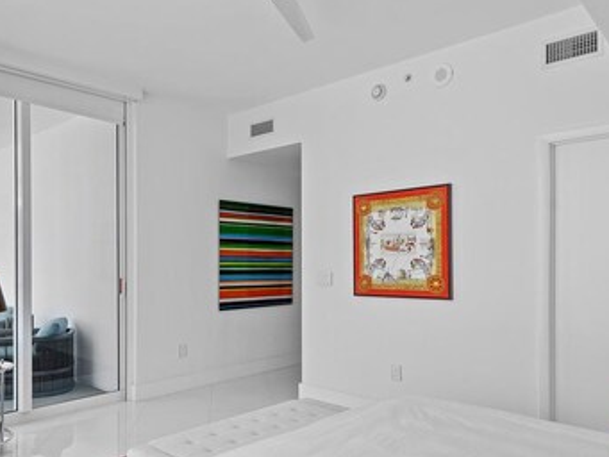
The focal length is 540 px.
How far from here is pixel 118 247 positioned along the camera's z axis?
4.92 m

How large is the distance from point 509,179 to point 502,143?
0.84 ft

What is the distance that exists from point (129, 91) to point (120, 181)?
0.80 meters

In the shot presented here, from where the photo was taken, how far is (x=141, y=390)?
4.83 metres

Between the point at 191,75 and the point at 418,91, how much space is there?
188 centimetres

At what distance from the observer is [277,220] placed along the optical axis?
6412 mm

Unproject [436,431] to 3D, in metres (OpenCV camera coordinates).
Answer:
(0.53, 0.82, 2.19)

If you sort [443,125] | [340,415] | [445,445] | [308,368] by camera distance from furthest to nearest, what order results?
[308,368], [443,125], [340,415], [445,445]

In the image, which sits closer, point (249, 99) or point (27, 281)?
point (27, 281)

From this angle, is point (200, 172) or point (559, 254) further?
point (200, 172)

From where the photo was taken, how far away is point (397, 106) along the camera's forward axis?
454 centimetres

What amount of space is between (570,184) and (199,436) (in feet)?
9.24

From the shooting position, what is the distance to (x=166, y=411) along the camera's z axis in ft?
14.6

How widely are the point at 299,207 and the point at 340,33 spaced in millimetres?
3051

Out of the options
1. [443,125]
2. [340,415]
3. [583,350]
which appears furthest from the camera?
[443,125]

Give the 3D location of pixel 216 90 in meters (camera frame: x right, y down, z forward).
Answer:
(-0.82, -1.27, 5.10)

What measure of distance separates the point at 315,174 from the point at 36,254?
2512 mm

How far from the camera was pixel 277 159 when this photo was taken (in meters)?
6.11

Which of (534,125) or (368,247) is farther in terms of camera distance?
(368,247)

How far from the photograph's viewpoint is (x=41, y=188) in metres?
4.39

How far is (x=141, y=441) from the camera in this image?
3.70 meters

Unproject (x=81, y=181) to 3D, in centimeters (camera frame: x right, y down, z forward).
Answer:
(-199, -41, 475)

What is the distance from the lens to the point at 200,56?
14.0ft
